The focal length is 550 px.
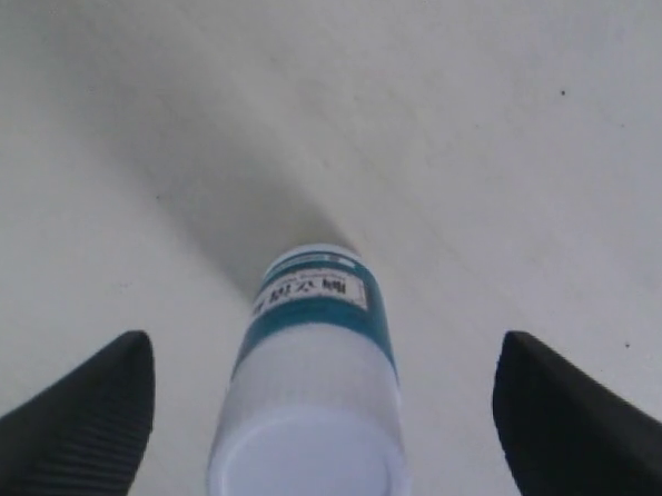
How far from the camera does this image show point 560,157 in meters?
0.151

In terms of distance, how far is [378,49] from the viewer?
141 millimetres

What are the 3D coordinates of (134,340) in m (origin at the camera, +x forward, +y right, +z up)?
(0.109, -0.039, -0.018)

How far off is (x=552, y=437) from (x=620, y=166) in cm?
8.8

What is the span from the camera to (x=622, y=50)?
0.464ft

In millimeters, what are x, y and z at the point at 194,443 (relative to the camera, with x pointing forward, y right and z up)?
(185, -45, -64)

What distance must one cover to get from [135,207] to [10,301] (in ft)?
0.164

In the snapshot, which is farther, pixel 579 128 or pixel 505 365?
pixel 579 128

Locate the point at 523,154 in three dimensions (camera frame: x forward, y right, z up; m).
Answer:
(0.151, 0.053, 0.026)

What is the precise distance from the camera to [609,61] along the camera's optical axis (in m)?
0.142

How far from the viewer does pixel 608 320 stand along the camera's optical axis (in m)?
0.168

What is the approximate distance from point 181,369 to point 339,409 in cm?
10.2

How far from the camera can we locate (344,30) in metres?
0.140

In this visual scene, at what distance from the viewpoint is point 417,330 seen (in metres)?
0.170

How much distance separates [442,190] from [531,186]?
0.025 m

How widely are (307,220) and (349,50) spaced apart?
4.8 centimetres

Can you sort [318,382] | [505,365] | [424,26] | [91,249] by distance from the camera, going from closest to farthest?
[318,382], [505,365], [424,26], [91,249]

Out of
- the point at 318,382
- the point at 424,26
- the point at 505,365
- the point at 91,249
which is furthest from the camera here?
the point at 91,249

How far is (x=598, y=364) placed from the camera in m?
0.173

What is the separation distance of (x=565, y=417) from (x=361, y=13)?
104 millimetres

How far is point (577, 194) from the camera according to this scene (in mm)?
154

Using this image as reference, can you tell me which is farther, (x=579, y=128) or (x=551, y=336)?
(x=551, y=336)

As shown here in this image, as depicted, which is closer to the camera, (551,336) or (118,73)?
(118,73)
